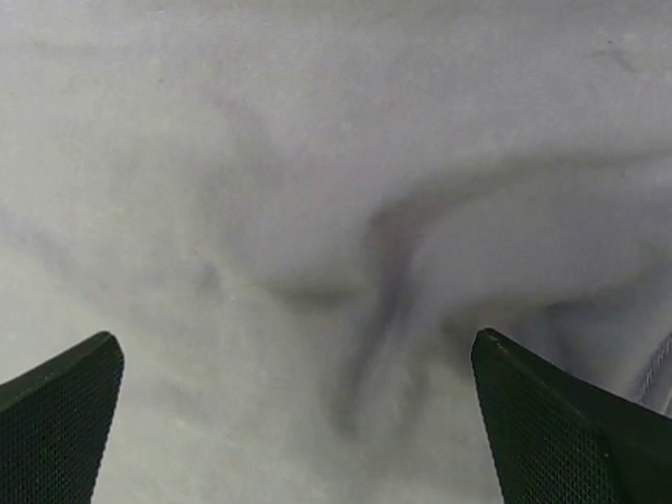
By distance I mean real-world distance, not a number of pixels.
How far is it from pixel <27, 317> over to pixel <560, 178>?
~18.7 centimeters
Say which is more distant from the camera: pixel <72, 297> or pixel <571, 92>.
pixel <72, 297>
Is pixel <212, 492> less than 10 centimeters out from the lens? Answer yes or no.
no
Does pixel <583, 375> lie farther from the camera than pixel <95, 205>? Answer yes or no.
no
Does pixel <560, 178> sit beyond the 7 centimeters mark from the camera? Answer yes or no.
yes
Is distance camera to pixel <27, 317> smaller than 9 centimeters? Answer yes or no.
no
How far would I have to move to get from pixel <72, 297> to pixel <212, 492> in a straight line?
~8.3 centimeters
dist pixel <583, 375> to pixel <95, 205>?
~15.3 centimeters
